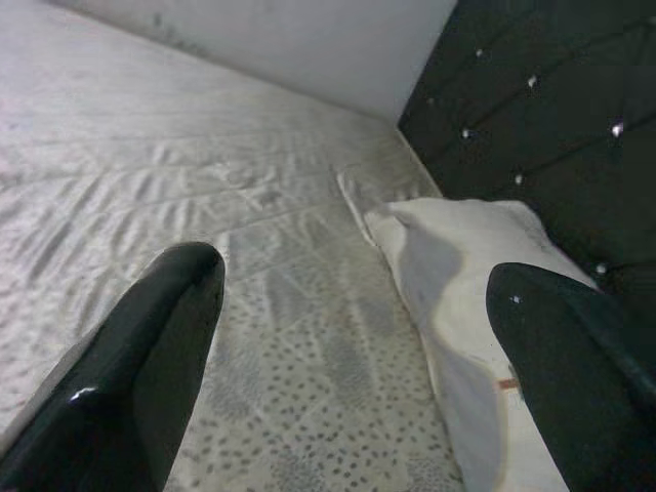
| measured distance the surface at column 527, row 340 to the surface at column 240, row 260 | 54.7 centimetres |
| the surface at column 572, row 465 z-depth | 7.4 centimetres |
| the surface at column 267, row 367 depth from viewpoint | 47.9 centimetres |
| more distant: the surface at column 527, row 340 or the surface at column 515, row 428 | the surface at column 515, row 428 |
| camera depth of the surface at column 240, row 260 | 60.7 centimetres |
